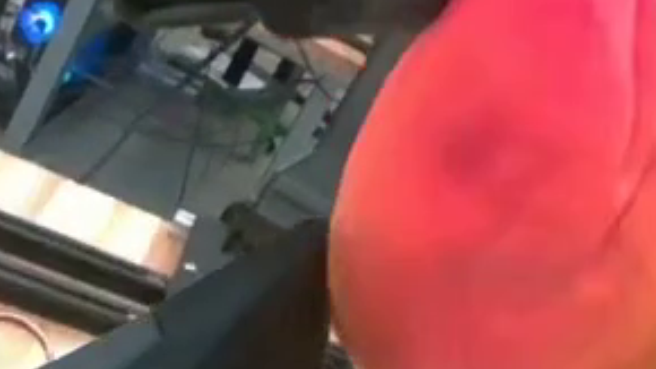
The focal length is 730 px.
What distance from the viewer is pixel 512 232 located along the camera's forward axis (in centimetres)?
7.8

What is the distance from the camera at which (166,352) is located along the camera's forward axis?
0.071m

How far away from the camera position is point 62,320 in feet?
1.914

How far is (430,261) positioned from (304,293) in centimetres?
1.7

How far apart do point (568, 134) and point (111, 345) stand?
4.8cm

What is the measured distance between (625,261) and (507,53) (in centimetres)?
2.6

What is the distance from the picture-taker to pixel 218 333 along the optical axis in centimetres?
7.4

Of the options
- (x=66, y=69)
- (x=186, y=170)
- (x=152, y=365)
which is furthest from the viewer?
(x=186, y=170)

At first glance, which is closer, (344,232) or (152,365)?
(152,365)

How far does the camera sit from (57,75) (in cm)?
192.6

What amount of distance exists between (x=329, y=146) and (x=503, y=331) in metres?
0.461

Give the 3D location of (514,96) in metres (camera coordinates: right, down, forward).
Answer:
(0.019, -0.009, 0.074)

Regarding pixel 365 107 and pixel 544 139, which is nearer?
pixel 544 139

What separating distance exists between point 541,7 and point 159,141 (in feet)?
8.694

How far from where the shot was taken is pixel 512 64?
0.242ft

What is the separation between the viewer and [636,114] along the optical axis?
0.231 feet

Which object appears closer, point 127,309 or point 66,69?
point 127,309

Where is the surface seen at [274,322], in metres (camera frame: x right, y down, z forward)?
(-0.005, 0.015, 0.083)

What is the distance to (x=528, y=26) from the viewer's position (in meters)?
0.072

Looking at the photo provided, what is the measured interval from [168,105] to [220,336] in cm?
287.2

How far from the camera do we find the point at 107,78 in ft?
9.034

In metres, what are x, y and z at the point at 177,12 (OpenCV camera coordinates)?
(-0.031, -0.037, 0.162)

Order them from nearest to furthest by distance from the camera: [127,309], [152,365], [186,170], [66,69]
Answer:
[152,365] → [127,309] → [66,69] → [186,170]
